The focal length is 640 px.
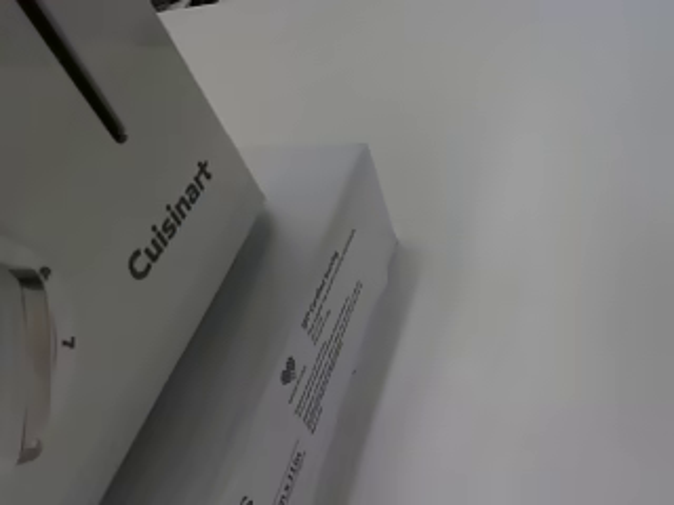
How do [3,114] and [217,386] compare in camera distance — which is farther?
[217,386]

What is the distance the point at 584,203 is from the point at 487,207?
0.04 metres

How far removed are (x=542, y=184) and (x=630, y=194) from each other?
0.04m

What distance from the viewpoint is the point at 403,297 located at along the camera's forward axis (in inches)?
10.41

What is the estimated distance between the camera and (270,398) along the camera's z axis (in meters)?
0.18

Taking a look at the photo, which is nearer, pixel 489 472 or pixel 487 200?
pixel 489 472

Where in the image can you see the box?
(316,348)

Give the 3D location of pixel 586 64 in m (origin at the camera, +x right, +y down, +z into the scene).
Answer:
(0.129, -0.099, 0.338)

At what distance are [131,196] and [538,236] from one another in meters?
0.17

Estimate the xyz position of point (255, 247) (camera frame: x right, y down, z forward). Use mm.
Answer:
(-29, -2, 218)

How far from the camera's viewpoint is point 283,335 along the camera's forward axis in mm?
191

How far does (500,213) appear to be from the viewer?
0.922 ft

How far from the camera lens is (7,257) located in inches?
5.15

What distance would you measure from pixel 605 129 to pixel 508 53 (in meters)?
0.09

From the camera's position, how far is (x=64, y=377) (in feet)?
0.47

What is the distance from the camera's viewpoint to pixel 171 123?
6.85 inches

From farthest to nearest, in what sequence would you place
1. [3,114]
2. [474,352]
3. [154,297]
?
[474,352] > [154,297] > [3,114]

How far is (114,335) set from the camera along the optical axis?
156 millimetres
